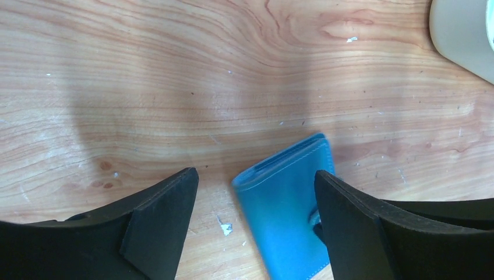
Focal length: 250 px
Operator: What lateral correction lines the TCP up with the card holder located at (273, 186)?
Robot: 15 mm to the right
